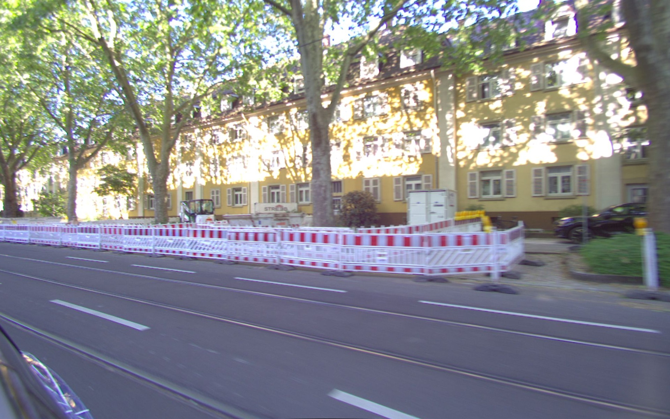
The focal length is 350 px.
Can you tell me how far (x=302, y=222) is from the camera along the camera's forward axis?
16680 mm

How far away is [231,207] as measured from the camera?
106 ft

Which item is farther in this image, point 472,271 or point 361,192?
point 361,192

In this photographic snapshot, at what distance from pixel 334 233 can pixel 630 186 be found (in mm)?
16610

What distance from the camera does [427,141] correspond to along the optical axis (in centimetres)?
2243

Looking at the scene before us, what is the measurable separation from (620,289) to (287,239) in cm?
764

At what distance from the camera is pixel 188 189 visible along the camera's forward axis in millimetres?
35513

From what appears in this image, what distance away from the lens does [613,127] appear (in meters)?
17.7

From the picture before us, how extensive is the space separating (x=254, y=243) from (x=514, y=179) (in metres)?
16.4

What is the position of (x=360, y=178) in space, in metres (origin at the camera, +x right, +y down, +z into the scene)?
(2.25, -2.11, 25.02)

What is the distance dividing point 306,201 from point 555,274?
69.6 ft

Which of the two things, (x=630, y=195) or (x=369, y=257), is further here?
(x=630, y=195)

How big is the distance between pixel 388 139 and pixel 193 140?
2121 centimetres

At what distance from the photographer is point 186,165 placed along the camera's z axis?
35.8 metres

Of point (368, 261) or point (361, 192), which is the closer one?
point (368, 261)

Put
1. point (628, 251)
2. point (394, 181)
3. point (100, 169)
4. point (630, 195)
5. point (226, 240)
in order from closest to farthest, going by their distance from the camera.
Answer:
1. point (628, 251)
2. point (226, 240)
3. point (630, 195)
4. point (394, 181)
5. point (100, 169)

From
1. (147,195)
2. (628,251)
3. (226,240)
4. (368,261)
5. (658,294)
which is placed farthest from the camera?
(147,195)

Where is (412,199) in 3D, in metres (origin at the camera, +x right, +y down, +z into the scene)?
(4.69, -0.49, 19.62)

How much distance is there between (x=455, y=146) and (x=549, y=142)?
4.95m

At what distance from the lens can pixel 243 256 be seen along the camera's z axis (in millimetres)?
10627

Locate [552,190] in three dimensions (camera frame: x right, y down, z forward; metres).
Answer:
(12.58, -0.98, 19.64)

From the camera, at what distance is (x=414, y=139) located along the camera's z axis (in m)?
23.1

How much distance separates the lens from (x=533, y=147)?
1972 centimetres
